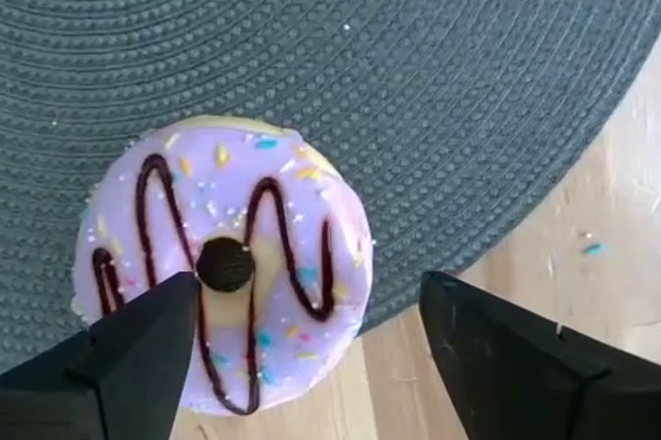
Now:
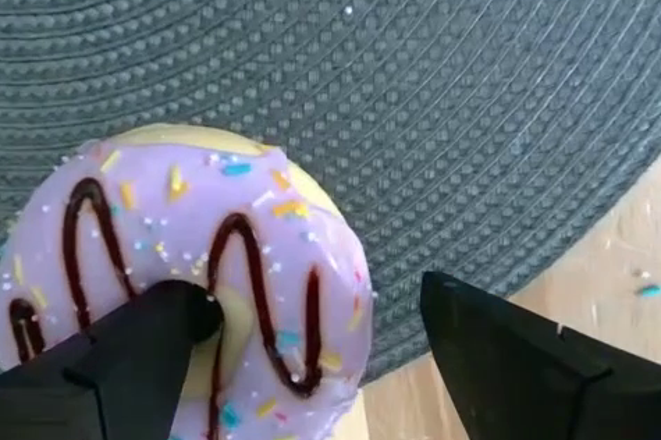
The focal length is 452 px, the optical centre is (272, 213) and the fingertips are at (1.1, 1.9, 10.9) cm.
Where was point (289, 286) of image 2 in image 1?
[309, 232]
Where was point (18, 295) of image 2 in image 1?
[100, 245]
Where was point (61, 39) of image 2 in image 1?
[121, 53]
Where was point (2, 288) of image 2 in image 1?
[86, 240]
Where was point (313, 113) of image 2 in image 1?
[320, 108]
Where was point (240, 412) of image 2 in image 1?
[272, 335]
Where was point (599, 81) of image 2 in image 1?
[545, 78]
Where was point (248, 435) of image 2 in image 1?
[278, 353]
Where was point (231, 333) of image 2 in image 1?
[263, 273]
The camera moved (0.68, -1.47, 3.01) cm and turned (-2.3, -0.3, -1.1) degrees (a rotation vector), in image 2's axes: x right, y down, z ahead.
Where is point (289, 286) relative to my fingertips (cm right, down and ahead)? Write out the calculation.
In image 1: (309, 232)
Lens distortion: small
With the camera's turn undone = (309, 232) rotated by (2.3, 0.3, 1.1) degrees = (311, 215)
Shift in y = 215 - 286 = -71 px
Pixels from centre = 215 - 213 = 2 px
Depth = (focal length * move down - pixels from centre * move ahead) / shift = (452 * (-1.47) - 2 * 3.01) / (-71) = (-664.44 - 6.02) / (-71) = -670.46 / (-71) = 9.4 cm
Right of the camera = (x - centre x) * depth / focal length = (289 - 272) * 9.4 / 452 = 0.4 cm
Down from the camera = (y - centre y) * depth / focal length = (286 - 213) * 9.4 / 452 = 1.5 cm
From the fingertips = (right, down, depth) - fingertips = (0.4, 1.5, 9.4) - (1.1, 1.9, 10.9) = (-0.7, -0.4, -1.5) cm
Between the fingers? yes
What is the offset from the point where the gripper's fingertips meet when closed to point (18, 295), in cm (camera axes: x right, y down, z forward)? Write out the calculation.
In image 1: (100, 245)
Lens distortion: small
With the camera's turn undone = (100, 245) rotated by (2.3, 0.3, 1.1) degrees = (103, 223)
Shift in x = 103 - 18 = 85 px
Pixels from centre = 103 - 272 = -169 px
Depth = (focal length * move right - pixels from centre * move ahead) / shift = (452 * 0.68 - (-169) * 3.01) / 85 = (307.36 - (-508.69)) / 85 = 816.05 / 85 = 9.6 cm
Right of the camera = (x - centre x) * depth / focal length = (18 - 272) * 9.6 / 452 = -5.4 cm
Down from the camera = (y - centre y) * depth / focal length = (295 - 213) * 9.6 / 452 = 1.7 cm
From the fingertips = (right, down, depth) - fingertips = (-5.4, 1.7, 9.6) - (1.1, 1.9, 10.9) = (-6.5, -0.2, -1.3) cm
Between the fingers? no
